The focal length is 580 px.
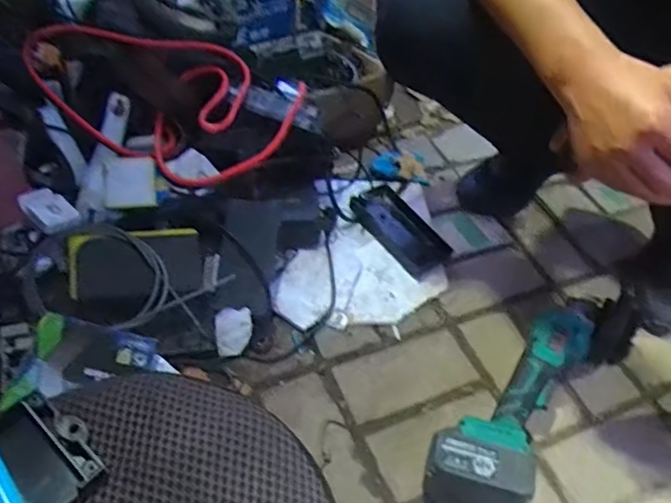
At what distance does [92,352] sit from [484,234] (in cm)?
62.3

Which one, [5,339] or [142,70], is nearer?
[5,339]

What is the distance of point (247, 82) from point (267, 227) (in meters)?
0.236

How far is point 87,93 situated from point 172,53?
5.52 inches

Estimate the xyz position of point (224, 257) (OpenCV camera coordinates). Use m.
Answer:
(-0.150, 0.008, 0.787)

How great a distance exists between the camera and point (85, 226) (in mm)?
800

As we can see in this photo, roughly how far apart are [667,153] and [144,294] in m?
0.613

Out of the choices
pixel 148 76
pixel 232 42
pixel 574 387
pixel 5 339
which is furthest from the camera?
pixel 232 42

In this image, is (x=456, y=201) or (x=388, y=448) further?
(x=456, y=201)

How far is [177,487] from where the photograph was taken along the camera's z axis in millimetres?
437

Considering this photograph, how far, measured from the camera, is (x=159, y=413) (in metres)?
0.468

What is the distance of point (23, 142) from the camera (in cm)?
79.3

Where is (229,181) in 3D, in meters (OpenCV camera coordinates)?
(-0.143, -0.095, 0.786)

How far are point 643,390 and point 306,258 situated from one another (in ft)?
1.660

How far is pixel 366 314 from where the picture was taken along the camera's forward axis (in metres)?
0.831

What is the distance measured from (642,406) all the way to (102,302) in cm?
73.1

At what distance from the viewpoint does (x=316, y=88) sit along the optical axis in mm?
1064

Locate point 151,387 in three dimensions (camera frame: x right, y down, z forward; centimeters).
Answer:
(-15.3, 11.3, 48.3)

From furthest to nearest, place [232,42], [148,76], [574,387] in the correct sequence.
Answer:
[232,42] → [148,76] → [574,387]

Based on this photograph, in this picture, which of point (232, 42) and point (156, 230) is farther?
point (232, 42)

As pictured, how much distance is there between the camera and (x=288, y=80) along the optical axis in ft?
3.409

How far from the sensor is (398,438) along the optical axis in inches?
28.43

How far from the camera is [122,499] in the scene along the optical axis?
1.405ft
